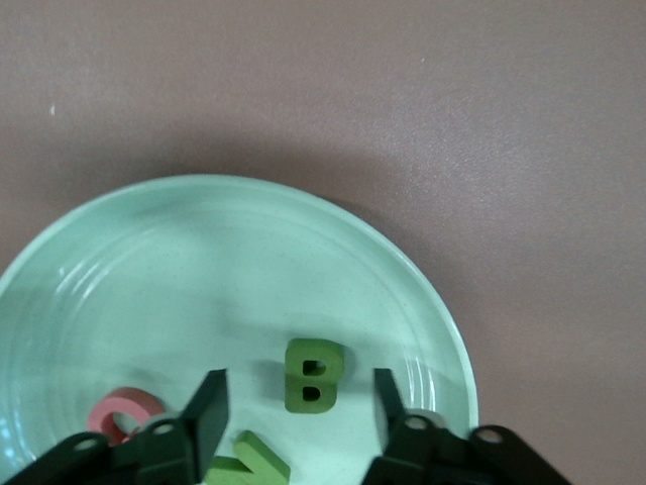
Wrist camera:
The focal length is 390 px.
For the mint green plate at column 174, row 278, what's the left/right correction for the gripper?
5.2 cm to the left
